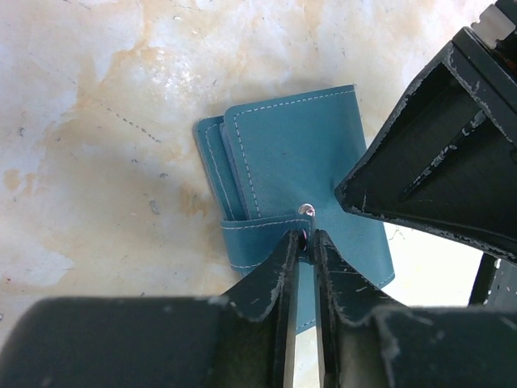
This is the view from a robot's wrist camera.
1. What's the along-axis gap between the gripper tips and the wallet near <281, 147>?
Approx. 3.2 cm.
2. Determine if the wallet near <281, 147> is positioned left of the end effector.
yes
